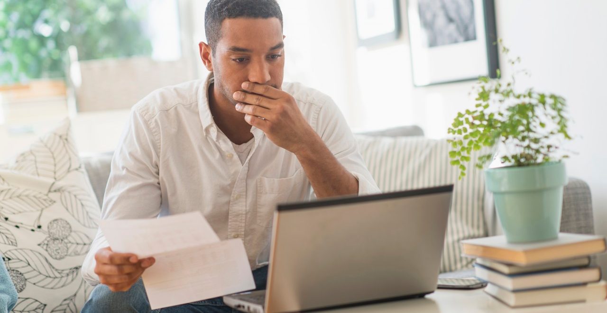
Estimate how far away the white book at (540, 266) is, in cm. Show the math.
Edge pixels: (475, 262), (591, 261)
True span ≈ 17.8 cm
Span in the image = sqrt((591 - 475)^2 + (262 - 261)^2) = 116 px
Focal length ≈ 650 px
Distance from the camera = focal length * true span / span in the image = 650 * 17.8 / 116 = 99.7 cm
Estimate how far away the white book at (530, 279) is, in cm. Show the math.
Edge pixels: (474, 275), (600, 279)
True span ≈ 19.1 cm
Span in the image = sqrt((600 - 474)^2 + (279 - 275)^2) = 126 px
Distance from the camera = focal length * true span / span in the image = 650 * 19.1 / 126 = 98.5 cm
